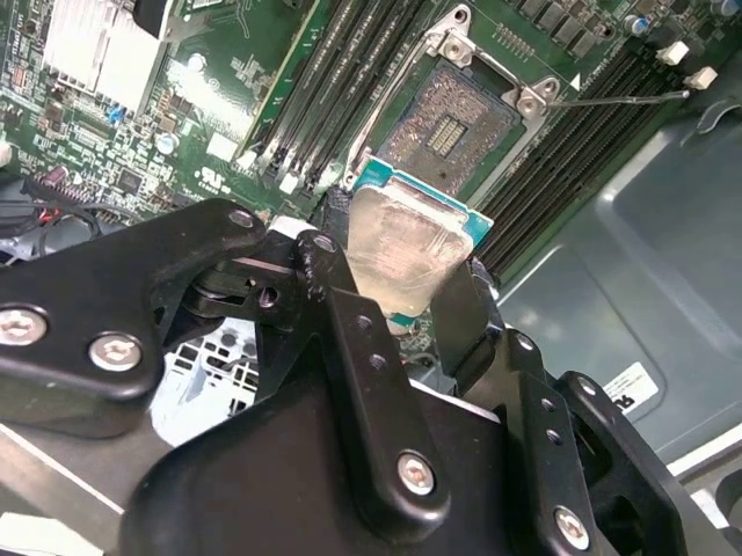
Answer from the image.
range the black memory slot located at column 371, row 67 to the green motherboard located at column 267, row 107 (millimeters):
54
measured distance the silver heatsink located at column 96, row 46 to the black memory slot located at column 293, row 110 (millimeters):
91
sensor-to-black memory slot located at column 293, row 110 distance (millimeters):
225
